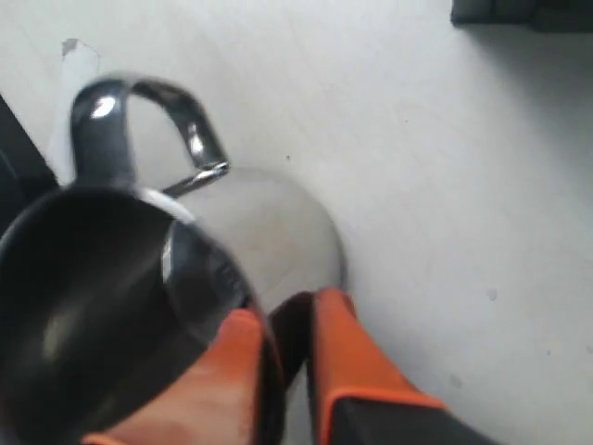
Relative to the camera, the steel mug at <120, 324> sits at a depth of 14.9 centimetres.
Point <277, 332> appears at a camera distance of 10.0 centimetres.
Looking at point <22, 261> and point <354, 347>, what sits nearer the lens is point <354, 347>.
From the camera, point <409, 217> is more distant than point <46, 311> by 2.6 centimetres.
